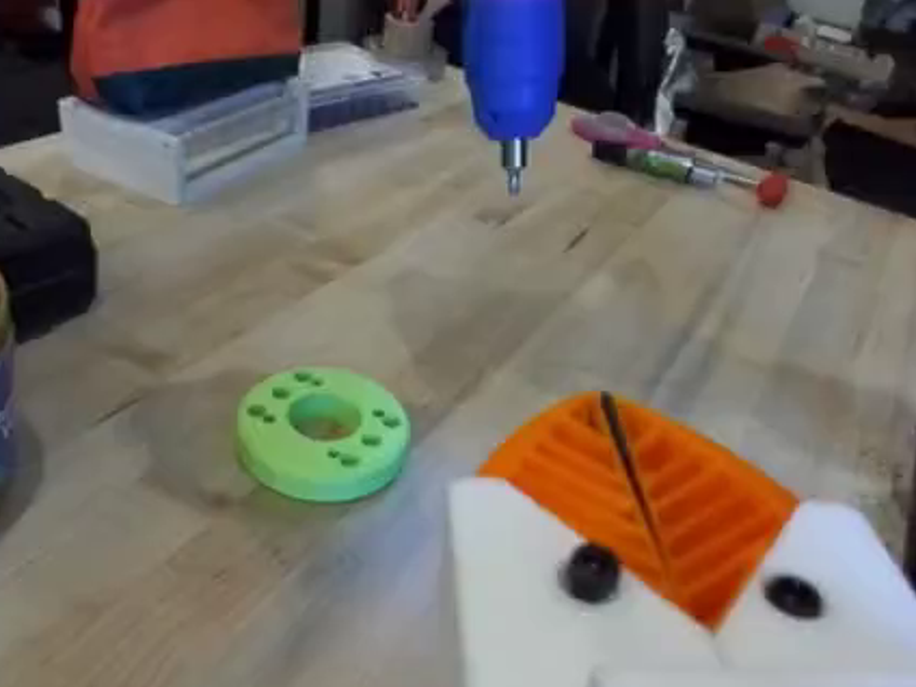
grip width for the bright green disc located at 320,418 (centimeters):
8.6
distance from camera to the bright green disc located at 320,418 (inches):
16.6
